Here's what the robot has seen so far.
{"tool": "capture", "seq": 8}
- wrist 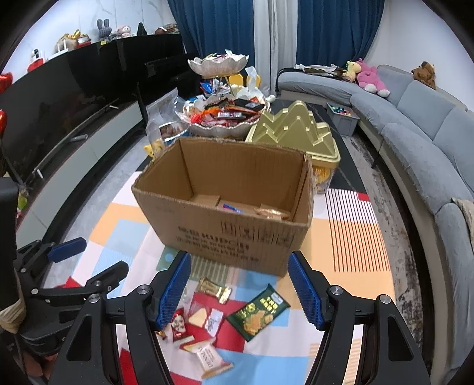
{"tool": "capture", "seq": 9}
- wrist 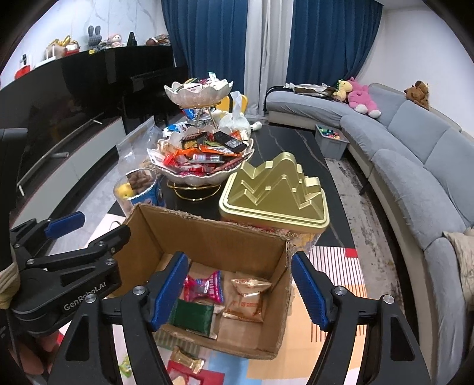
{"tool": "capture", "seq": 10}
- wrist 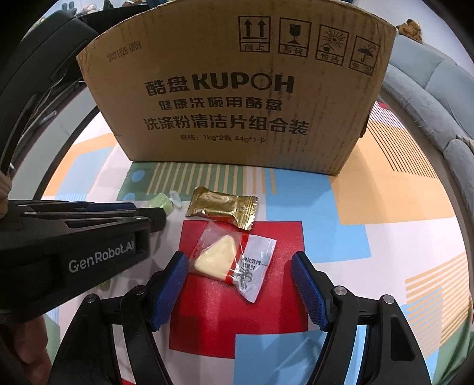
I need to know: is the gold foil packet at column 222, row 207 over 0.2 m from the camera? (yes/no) No
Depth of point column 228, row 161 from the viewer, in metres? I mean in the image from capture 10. I'd estimate 0.17 m.
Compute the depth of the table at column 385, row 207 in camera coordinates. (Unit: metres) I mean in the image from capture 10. 0.14 m, roughly.
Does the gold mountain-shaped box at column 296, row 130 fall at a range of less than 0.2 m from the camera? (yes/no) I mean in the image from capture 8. No
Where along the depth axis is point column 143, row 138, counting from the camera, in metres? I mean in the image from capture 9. Maybe 0.49 m.
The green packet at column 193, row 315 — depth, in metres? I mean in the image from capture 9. 0.25 m, roughly.
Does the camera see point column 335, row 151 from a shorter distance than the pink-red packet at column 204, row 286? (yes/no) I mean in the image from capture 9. No
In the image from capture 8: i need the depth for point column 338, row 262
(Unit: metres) Close to 0.29 m.
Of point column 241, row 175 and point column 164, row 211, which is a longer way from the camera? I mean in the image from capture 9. That would be point column 241, row 175.
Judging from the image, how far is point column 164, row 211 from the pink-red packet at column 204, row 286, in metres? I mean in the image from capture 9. Close to 0.14 m.
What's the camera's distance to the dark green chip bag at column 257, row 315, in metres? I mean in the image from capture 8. The dark green chip bag at column 257, row 315 sits about 0.24 m away.
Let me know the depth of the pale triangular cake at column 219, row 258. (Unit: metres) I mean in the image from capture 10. I'd say 0.12 m.
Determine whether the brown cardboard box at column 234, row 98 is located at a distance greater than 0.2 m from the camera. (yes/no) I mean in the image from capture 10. No
